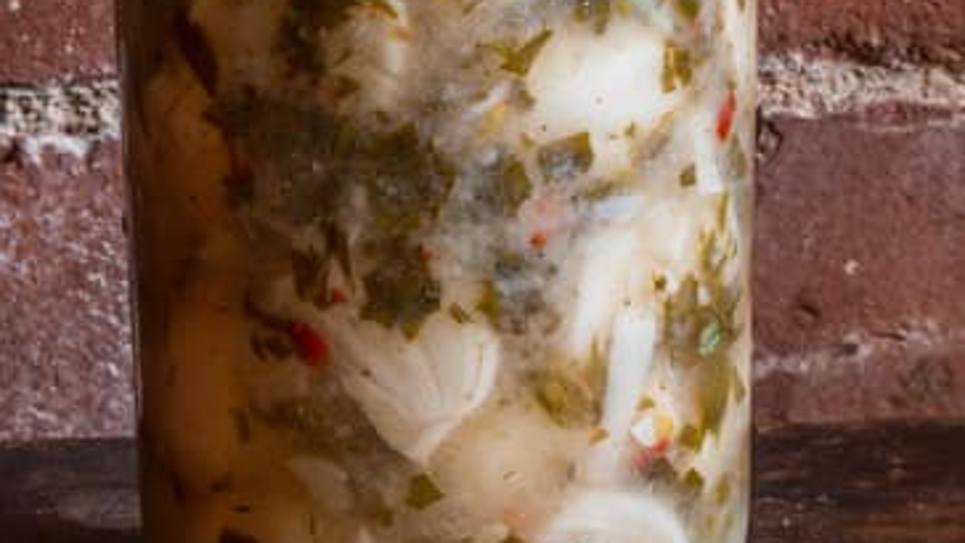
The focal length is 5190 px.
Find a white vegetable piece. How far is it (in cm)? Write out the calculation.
Pixel: (414, 377)
Endpoints: (335, 356), (489, 395)
Span in pixels = sqrt((489 - 335)^2 + (395 - 356)^2) = 159 px
Actual span ≈ 2.0 cm
Depth = focal length * actual span / span in pixels = 5190 * 2.0 / 159 = 65.3 cm
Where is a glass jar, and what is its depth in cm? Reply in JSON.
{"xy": [438, 165], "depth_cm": 65.9}
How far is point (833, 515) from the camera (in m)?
0.753
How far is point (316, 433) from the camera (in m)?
0.671
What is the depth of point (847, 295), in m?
0.810
